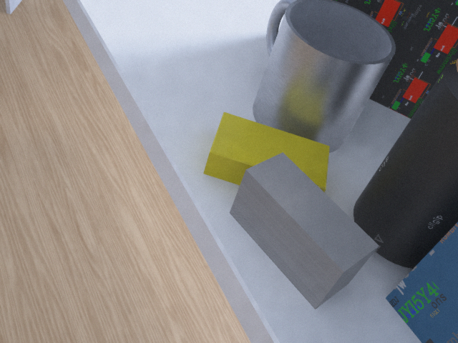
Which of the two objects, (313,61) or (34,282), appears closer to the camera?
(313,61)

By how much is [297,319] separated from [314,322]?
1.0 cm

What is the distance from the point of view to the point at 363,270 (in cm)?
31.4

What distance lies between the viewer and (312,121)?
35.4cm

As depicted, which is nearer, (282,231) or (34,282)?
(282,231)

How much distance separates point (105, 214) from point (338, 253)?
3.610ft

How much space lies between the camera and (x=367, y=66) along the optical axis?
0.321 meters

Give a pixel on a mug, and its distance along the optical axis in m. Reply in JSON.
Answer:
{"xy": [317, 77], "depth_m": 0.329}

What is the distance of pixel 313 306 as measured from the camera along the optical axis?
0.286 metres

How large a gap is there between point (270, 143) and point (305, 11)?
0.359 ft

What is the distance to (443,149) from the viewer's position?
257mm

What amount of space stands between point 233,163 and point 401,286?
128 mm

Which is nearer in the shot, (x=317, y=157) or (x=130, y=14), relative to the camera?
(x=317, y=157)

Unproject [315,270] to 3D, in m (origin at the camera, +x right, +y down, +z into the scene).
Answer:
(0.048, 0.055, 0.273)

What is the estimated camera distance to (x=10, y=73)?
157.0 cm

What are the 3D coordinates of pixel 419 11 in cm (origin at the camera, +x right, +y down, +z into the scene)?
(14.9, -12.6, 38.4)

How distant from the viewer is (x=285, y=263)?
292 mm

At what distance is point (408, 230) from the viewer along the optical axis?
0.295 metres
